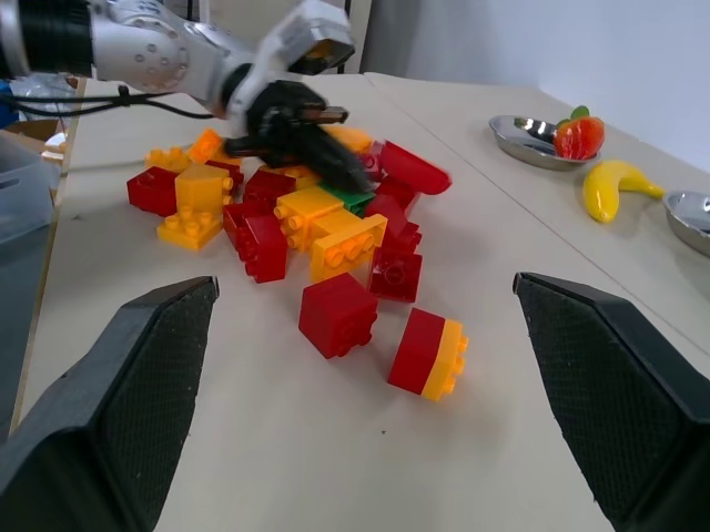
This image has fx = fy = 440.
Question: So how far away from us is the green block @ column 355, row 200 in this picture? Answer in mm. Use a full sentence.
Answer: In camera coordinates, the green block @ column 355, row 200 has a depth of 326 mm.

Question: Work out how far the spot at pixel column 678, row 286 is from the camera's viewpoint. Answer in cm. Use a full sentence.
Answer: The camera sees the spot at pixel column 678, row 286 at a depth of 36.9 cm.

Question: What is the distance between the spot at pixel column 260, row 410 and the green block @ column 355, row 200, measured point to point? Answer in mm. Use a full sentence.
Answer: The spot at pixel column 260, row 410 and the green block @ column 355, row 200 sit about 171 mm from each other.

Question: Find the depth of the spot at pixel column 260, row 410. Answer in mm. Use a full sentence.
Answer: The distance between the lens and the spot at pixel column 260, row 410 is 212 mm.

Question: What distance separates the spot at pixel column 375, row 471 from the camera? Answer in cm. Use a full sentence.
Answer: Along the camera's viewing axis, the spot at pixel column 375, row 471 is 19.7 cm out.

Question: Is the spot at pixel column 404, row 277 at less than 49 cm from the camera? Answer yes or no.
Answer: yes

